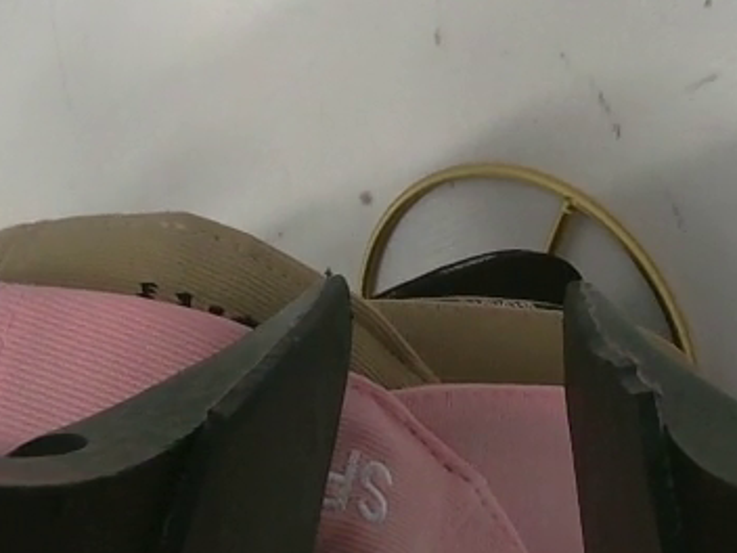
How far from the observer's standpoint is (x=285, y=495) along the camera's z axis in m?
0.109

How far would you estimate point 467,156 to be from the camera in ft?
0.945

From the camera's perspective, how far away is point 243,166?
1.224 feet

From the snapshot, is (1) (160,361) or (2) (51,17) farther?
(2) (51,17)

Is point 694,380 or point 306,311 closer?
point 694,380

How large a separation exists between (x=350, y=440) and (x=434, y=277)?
0.145m

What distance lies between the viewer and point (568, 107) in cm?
25.5

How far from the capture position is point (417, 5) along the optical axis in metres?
0.284

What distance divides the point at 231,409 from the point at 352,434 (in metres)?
0.081

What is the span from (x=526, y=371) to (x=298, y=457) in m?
0.125

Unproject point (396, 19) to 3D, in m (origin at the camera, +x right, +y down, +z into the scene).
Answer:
(0.010, -0.093, 0.292)

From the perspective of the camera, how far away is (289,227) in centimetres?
36.3

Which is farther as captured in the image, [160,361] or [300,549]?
[160,361]

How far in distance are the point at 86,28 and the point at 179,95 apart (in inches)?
3.02

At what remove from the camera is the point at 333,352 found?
139 mm

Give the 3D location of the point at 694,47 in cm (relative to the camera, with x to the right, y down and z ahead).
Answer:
(9.4, -6.6, 22.2)

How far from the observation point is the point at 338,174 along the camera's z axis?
1.097ft

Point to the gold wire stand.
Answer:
[509,189]
